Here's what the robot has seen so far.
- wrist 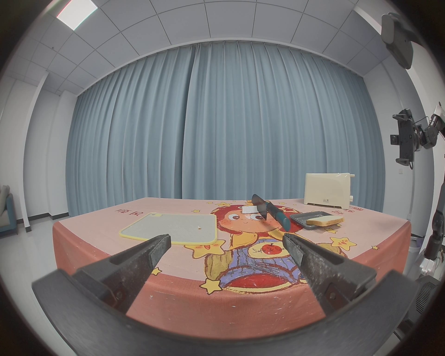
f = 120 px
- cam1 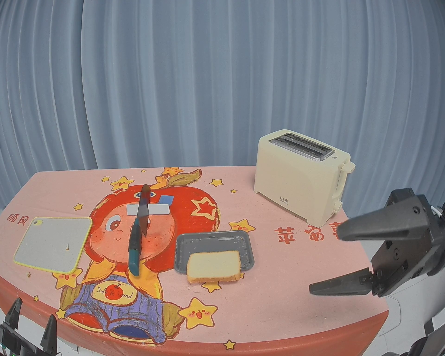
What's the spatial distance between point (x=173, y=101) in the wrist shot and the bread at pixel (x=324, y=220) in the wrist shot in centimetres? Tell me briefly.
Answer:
Roughly 156.4 centimetres.
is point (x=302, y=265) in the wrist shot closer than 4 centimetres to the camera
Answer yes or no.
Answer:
No
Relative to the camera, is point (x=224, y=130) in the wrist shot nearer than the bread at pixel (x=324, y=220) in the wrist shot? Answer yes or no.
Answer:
No
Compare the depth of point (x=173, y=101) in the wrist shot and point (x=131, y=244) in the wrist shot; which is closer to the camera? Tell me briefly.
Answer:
That's point (x=131, y=244) in the wrist shot.
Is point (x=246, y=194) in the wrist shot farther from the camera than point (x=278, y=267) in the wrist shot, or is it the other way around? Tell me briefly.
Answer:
The farther one is point (x=246, y=194) in the wrist shot.
